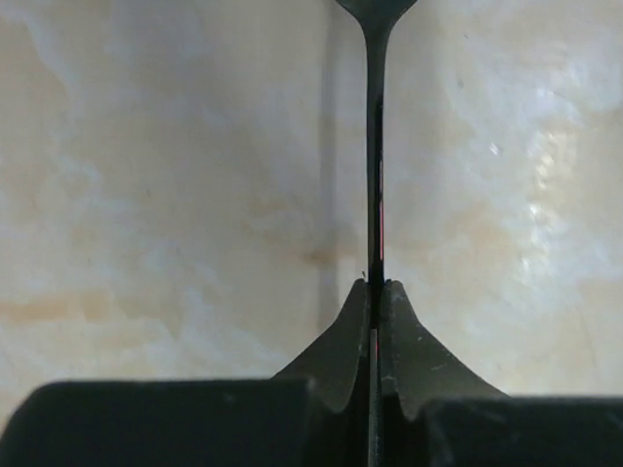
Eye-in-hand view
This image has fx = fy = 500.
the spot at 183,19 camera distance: 5.4 in
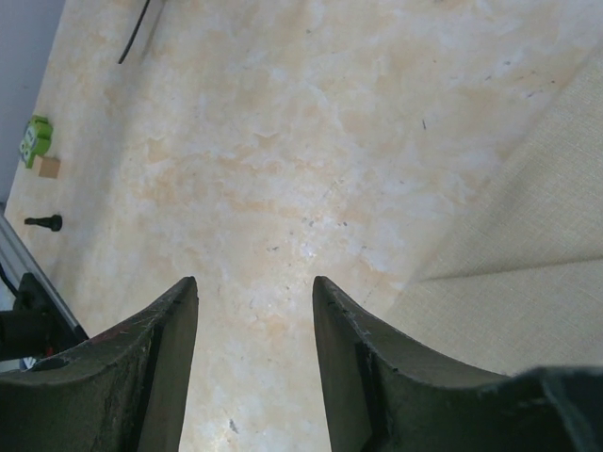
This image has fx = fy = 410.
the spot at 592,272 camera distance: 8.7 in
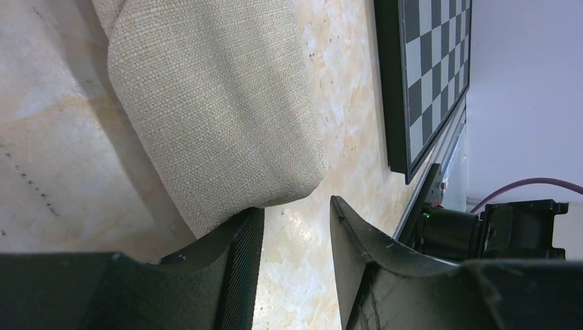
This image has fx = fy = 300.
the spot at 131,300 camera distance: 1.5 in
